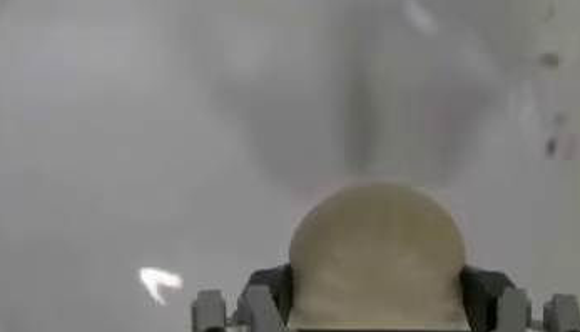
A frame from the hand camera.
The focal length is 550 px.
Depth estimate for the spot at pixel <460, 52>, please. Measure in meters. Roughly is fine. 0.32
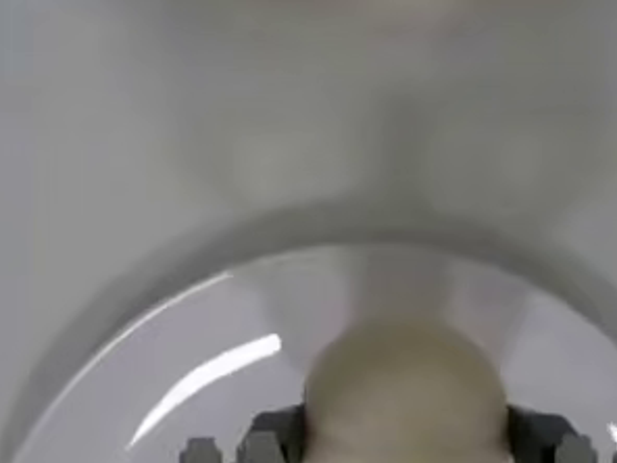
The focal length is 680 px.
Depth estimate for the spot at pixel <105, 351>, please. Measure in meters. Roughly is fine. 0.31
